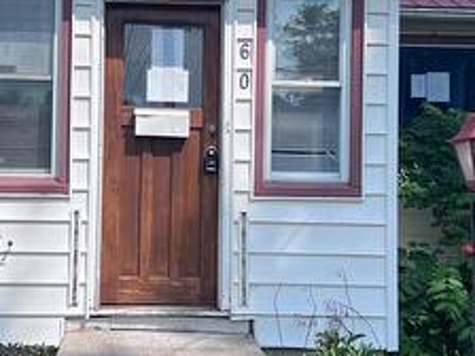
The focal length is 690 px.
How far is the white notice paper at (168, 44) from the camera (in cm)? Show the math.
Edges: (170, 27), (169, 67)
Actual span ≈ 28.4 cm
Span in pixels = √((170 − 169)² + (67 − 27)²) = 40 px
Depth = focal length × actual span / span in pixels = 690 × 28.4 / 40 = 489.9 cm
